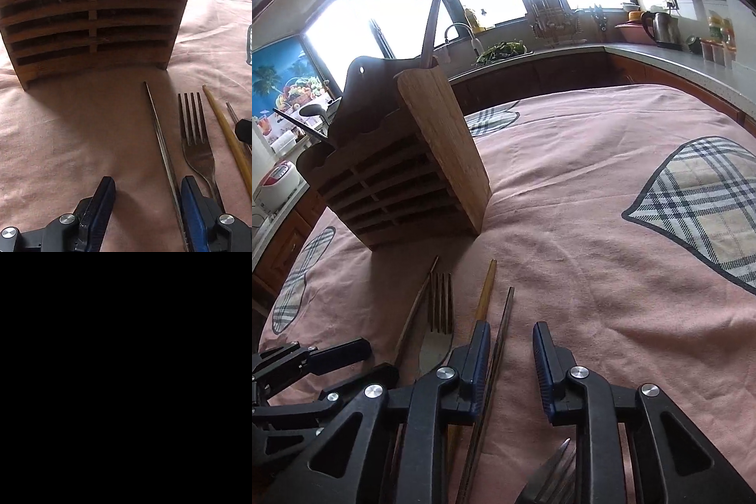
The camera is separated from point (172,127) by 0.151 m.
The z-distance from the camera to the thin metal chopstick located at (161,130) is 0.149 m.
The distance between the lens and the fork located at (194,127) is 0.151 m.
